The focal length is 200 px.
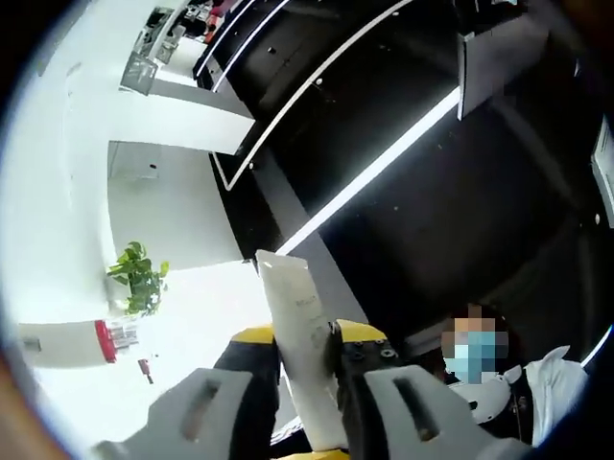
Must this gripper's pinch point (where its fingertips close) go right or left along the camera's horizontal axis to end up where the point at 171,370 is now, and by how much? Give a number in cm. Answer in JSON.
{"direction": "left", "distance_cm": 150.6}

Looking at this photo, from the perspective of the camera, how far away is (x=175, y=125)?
196.5 cm

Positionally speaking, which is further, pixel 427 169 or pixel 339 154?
pixel 339 154

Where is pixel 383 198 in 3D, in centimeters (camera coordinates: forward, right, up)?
(221.7, 84.8, 35.9)

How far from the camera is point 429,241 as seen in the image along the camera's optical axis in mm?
1932

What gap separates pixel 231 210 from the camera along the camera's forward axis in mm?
3343

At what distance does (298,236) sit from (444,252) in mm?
1644

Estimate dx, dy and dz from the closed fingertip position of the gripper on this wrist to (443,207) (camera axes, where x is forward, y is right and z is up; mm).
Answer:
(1685, 1432, 289)

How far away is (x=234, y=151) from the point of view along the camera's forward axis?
305.0cm

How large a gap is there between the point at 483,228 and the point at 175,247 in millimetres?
3686

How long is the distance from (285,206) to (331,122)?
1337 mm

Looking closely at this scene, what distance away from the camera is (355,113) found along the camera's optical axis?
208.7cm

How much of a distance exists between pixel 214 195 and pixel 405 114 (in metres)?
3.18

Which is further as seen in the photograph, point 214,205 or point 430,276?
point 214,205

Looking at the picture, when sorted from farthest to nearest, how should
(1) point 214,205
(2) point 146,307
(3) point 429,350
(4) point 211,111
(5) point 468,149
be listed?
1. (1) point 214,205
2. (4) point 211,111
3. (3) point 429,350
4. (5) point 468,149
5. (2) point 146,307

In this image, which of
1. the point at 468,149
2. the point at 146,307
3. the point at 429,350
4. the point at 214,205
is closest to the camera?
the point at 146,307

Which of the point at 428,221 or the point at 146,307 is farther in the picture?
the point at 428,221

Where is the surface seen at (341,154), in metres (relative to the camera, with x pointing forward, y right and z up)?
(2.291, 0.371, 0.902)

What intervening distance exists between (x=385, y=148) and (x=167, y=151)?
11.757 feet

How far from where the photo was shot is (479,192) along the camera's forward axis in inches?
60.53

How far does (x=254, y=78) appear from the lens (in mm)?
3017

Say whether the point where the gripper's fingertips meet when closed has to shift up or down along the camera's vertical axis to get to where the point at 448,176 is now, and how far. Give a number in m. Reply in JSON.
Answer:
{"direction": "up", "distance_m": 0.617}

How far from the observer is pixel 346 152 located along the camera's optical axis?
224.7cm

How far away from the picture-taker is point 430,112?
1.23m

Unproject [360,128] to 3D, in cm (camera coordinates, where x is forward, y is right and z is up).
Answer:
(209.6, 58.4, 117.9)

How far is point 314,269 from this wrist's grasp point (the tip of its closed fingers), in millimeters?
2509

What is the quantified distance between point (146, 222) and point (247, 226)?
1.76 m
